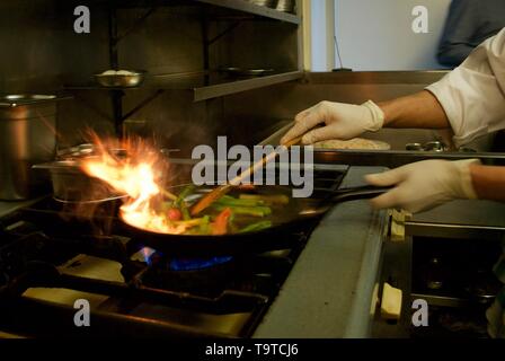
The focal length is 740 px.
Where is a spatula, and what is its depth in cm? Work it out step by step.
Location: (237, 179)
Edges: (191, 212), (302, 135)
Size in the image = √((302 − 191)² + (212 − 135)²) = 135 px
True size ≈ 24.1 cm
Distance = focal length × true size / size in the image = 740 × 24.1 / 135 = 132.1 cm
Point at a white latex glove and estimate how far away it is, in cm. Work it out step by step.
Location: (424, 184)
Edges: (371, 201), (470, 177)
Size in the image = √((470 − 371)² + (201 − 177)²) = 102 px
True size ≈ 17.7 cm
Distance = focal length × true size / size in the image = 740 × 17.7 / 102 = 128.4 cm
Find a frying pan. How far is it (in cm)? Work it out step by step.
Location: (255, 239)
Edges: (142, 244), (386, 190)
Size in the image = √((386 − 142)² + (244 − 190)²) = 250 px
True size ≈ 37.8 cm
Distance = focal length × true size / size in the image = 740 × 37.8 / 250 = 111.9 cm
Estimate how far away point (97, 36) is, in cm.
184.7
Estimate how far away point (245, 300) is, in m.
0.98
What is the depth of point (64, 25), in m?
1.70
